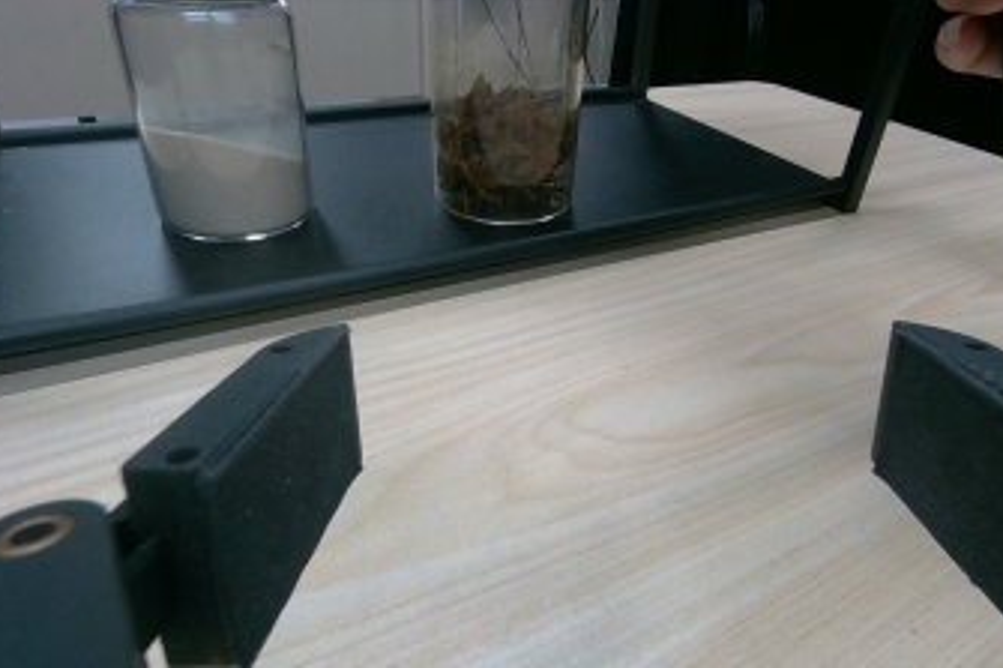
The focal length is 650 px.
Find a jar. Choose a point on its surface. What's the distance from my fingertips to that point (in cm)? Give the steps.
Where the fingertips would meet: pixel (620, 351), depth ≈ 11.4 cm
Jar: pixel (202, 19), depth ≈ 20.9 cm
Ahead = object depth − fingertip depth = 20.9 − 11.4 = 9.5 cm
Right of the fingertips ≈ -12.7 cm
Down from the fingertips ≈ -10.1 cm
Distance = √(ahead² + right² + down²) = √(9.5² + (-12.7)² + (-10.1)²) = 18.8 cm
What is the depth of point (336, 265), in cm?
24.4
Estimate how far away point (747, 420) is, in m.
0.199
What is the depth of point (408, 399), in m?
0.194
